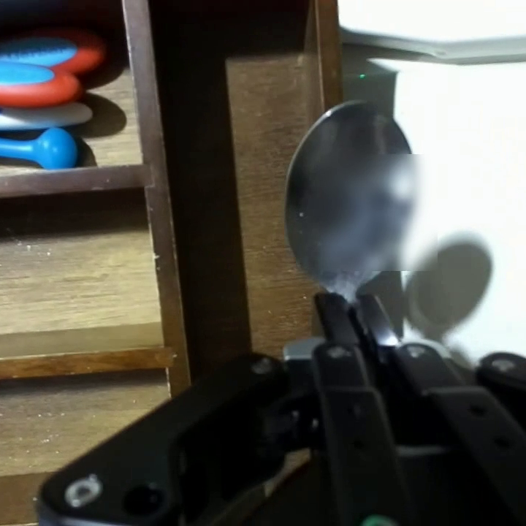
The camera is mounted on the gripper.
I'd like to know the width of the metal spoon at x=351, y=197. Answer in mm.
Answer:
42 millimetres or so.
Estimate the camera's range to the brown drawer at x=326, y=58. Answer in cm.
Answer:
It's about 19.9 centimetres away.
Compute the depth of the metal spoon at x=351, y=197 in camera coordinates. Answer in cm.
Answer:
Depth: 17.2 centimetres.
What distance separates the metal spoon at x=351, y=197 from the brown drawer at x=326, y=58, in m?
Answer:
It's about 0.061 metres.
